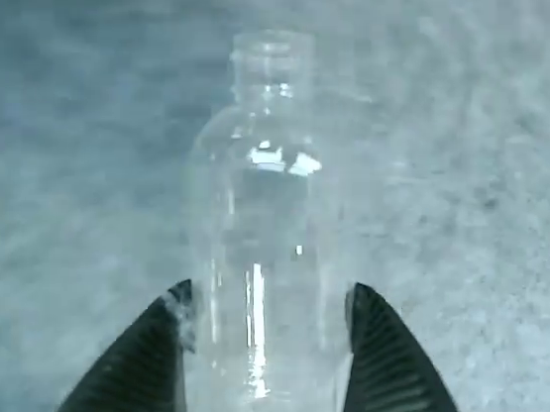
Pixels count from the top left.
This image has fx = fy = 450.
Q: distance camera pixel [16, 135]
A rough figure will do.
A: Its depth is about 15 centimeters.
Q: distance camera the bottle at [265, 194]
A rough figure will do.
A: Its depth is about 14 centimeters.
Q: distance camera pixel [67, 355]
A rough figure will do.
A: Its depth is about 17 centimeters.
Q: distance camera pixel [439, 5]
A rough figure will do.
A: Its depth is about 14 centimeters.
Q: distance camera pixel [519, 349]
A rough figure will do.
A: Its depth is about 17 centimeters.
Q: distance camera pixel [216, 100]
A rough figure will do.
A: Its depth is about 15 centimeters.
